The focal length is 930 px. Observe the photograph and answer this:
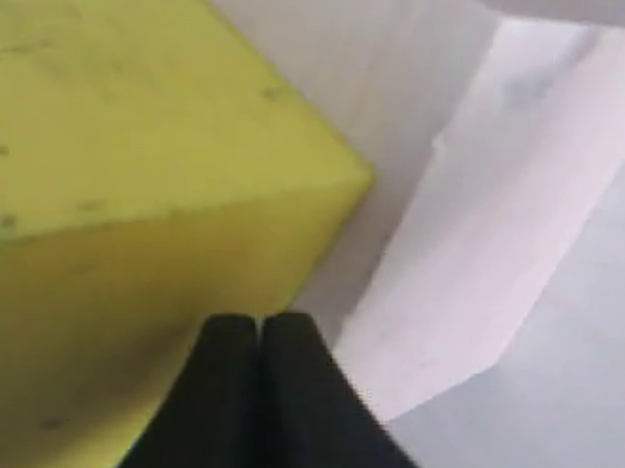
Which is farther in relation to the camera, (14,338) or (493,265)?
(493,265)

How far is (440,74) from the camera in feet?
0.394

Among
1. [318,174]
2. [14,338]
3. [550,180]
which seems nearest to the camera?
[14,338]

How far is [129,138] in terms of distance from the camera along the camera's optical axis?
0.339 ft

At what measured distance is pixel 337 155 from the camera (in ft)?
0.412

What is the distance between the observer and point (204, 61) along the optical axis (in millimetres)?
127

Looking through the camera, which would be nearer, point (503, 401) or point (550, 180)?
point (550, 180)

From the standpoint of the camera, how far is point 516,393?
0.211 m

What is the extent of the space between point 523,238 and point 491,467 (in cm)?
6.7

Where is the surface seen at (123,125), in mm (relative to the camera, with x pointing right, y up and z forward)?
(-22, 12, 105)

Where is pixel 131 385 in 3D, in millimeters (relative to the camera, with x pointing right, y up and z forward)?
(-23, -19, 120)

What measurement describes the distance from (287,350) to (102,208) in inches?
1.08

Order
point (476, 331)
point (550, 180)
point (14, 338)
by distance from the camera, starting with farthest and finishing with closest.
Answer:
1. point (476, 331)
2. point (550, 180)
3. point (14, 338)

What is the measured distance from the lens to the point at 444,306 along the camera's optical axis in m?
0.162

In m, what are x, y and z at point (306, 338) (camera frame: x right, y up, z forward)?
(-0.001, -0.012, 0.110)

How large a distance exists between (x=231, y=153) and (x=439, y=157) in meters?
0.029

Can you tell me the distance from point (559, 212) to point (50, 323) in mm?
111

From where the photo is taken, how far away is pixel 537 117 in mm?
140

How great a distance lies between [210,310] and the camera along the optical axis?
12.1cm

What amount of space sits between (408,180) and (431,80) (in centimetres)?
1.4

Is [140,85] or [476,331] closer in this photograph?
[140,85]

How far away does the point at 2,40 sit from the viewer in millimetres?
105

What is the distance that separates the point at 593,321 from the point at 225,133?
111 mm
